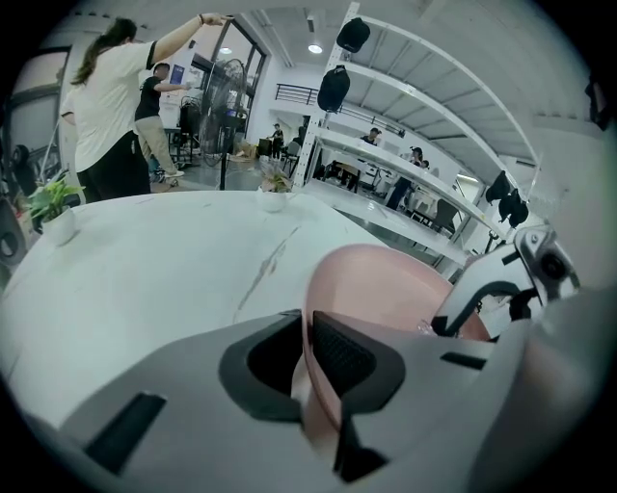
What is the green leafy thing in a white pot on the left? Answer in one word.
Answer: Plant
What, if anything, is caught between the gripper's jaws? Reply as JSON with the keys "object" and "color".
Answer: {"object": "plate", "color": "pink"}
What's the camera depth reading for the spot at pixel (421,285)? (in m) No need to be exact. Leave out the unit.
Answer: 0.19
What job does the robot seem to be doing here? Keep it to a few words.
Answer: Handling tableware at a table
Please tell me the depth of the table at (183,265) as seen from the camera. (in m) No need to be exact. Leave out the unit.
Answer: 0.13
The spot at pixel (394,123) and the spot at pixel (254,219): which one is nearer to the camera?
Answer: spot at pixel (254,219)
